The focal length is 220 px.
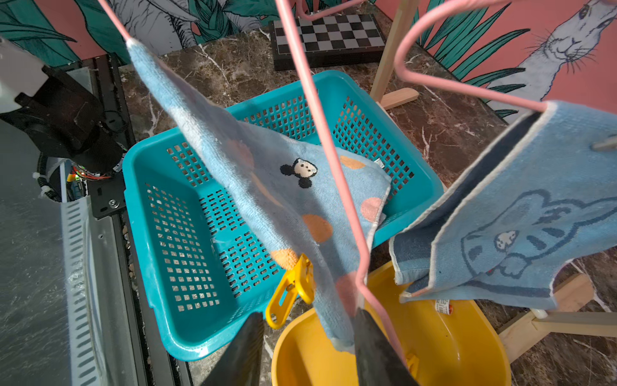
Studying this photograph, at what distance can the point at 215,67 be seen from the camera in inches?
19.88

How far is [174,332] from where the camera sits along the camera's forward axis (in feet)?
0.649

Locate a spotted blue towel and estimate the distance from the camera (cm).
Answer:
[283, 187], 27.0 cm

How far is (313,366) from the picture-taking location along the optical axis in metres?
0.270

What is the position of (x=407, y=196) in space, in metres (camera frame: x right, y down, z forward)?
(0.140, -0.003, 0.297)

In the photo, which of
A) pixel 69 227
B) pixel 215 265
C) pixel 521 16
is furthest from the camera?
pixel 521 16

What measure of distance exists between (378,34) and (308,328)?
0.611 meters

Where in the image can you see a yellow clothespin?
[293,290]

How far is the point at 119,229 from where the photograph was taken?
342 millimetres

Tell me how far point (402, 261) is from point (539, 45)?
18.88 inches

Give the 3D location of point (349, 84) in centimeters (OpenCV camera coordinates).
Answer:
(6.8, -16.6, 33.8)

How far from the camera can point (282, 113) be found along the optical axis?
1.153ft

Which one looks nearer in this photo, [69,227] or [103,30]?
[69,227]

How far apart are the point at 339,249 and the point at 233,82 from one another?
1.438 feet

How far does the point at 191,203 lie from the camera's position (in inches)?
13.63

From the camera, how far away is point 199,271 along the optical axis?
288 mm

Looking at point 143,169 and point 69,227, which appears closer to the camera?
point 143,169

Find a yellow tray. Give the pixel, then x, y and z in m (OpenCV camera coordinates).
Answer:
(468, 351), at (0.205, 0.179, 0.272)

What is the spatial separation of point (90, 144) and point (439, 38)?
0.757m

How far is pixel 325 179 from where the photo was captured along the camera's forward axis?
0.295 m
